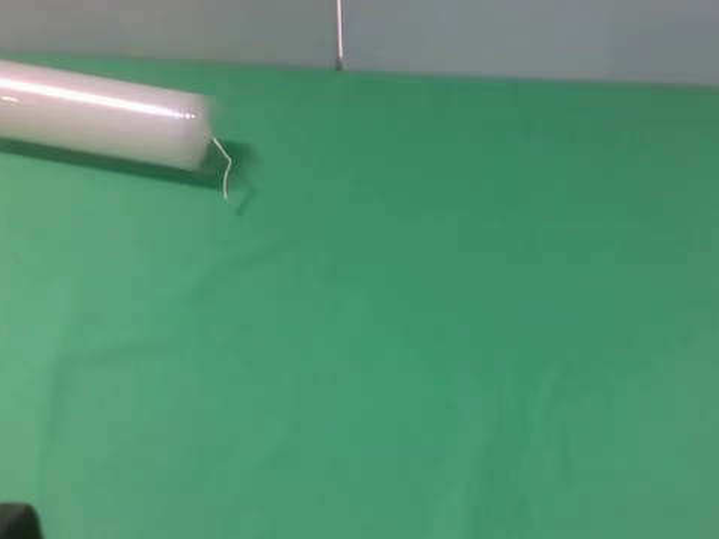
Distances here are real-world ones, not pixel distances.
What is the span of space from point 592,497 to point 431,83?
1.183 feet

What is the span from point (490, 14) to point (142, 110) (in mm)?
261

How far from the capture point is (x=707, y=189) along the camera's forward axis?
0.616m

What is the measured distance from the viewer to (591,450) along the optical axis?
1.510 ft

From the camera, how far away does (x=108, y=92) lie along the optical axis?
0.578 meters

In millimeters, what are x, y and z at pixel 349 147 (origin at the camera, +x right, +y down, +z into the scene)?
(-7, -84, 634)

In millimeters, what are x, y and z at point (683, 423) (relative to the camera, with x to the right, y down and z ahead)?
(167, 80, 475)

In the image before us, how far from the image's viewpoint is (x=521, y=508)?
1.424 ft

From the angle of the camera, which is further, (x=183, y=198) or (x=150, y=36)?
(x=150, y=36)

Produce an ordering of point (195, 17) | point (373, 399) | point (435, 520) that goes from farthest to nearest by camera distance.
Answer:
1. point (195, 17)
2. point (373, 399)
3. point (435, 520)

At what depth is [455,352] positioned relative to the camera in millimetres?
503

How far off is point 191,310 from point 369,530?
0.169 metres

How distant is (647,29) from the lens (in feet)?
2.209

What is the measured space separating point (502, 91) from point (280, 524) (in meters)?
0.394

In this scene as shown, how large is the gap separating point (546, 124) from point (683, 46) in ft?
0.395

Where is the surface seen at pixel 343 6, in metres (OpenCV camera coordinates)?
(-0.011, -0.188, 0.669)

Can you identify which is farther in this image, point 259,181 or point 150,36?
point 150,36

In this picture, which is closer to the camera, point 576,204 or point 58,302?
point 58,302

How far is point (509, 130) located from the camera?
0.656 metres

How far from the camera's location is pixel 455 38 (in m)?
0.682

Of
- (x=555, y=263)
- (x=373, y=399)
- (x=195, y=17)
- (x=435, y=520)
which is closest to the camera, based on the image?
(x=435, y=520)

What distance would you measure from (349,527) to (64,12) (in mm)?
451

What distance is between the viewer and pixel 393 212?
0.586m
